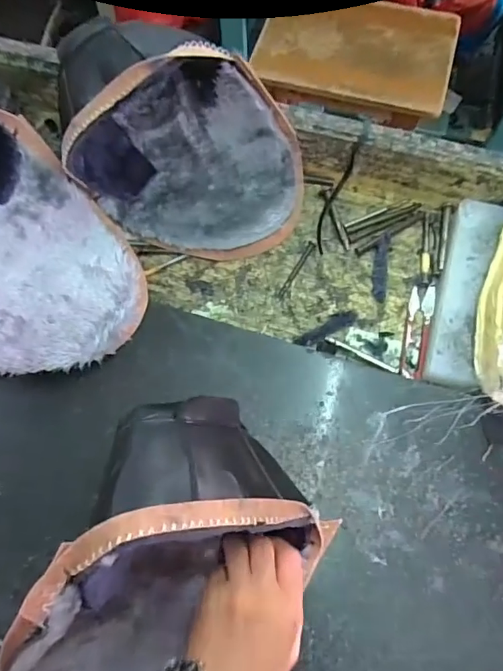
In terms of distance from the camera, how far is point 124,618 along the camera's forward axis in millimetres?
358

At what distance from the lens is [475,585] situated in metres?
0.394

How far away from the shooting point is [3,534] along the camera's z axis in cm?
41.6

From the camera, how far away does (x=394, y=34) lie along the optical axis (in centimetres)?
93.9

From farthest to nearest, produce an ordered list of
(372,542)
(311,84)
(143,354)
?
(311,84) → (143,354) → (372,542)

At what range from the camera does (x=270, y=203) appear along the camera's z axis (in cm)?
53.7

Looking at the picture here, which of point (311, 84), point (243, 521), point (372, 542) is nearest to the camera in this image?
point (243, 521)

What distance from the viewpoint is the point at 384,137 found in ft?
1.621

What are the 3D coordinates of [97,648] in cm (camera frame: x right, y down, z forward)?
(-10.9, 22.2, 34.6)

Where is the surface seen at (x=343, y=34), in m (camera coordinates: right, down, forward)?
(0.178, -0.583, 0.946)

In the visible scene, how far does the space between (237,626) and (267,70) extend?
0.913 metres

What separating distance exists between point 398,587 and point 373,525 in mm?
50

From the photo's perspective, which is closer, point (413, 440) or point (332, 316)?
point (413, 440)

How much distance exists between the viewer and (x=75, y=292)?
45.8 centimetres

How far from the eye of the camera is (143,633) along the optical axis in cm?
36.7

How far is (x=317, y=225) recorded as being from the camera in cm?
54.3

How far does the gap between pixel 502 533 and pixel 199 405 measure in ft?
0.914

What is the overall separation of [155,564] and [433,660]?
0.748 feet

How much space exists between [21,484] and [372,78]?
91.6 centimetres

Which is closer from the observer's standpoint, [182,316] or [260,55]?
[182,316]

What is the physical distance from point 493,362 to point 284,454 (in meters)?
0.199

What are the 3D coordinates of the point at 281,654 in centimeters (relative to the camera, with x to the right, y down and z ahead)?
(2.0, 21.0, 32.1)

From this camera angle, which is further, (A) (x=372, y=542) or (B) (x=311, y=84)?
(B) (x=311, y=84)
